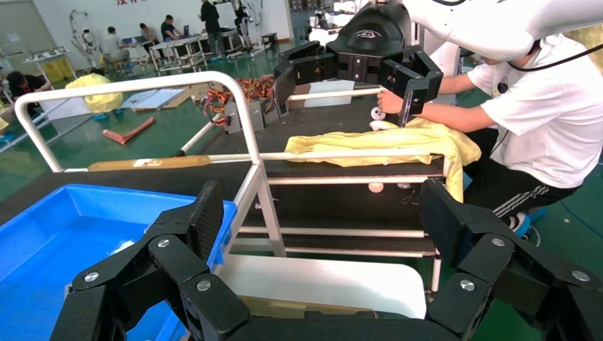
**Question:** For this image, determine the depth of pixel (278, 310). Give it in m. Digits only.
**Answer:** 0.655

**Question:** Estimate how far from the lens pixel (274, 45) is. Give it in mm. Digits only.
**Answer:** 6644

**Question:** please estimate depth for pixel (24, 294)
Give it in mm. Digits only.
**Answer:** 471

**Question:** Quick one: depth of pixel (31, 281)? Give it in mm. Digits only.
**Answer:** 491

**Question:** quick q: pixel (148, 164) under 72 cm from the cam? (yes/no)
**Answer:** no

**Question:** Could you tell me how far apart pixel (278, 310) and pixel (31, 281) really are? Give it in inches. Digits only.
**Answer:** 17.0

